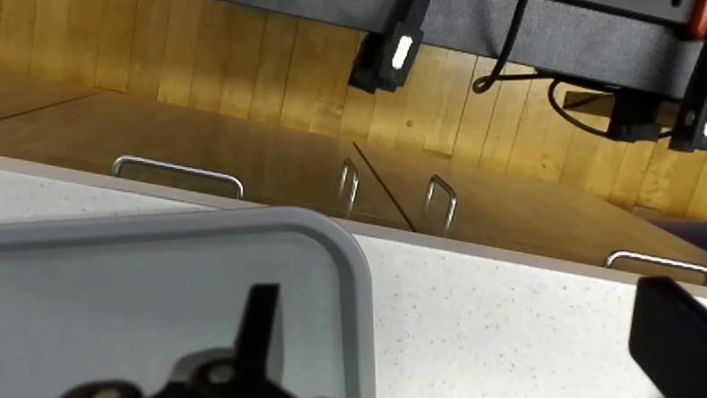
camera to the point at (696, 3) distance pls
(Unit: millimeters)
around 407 mm

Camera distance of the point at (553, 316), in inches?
around 18.0 in

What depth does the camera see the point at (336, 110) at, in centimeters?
around 125.4 cm

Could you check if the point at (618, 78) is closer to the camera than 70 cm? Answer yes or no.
yes

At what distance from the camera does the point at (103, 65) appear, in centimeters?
around 118.2 cm

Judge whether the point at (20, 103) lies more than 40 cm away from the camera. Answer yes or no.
yes

